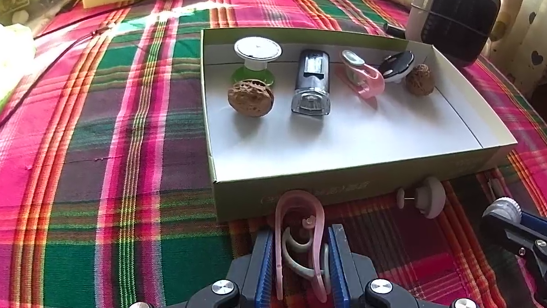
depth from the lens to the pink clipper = 21.8cm.
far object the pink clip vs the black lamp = The black lamp.
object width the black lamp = 2.4cm.
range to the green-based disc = 18.1cm.
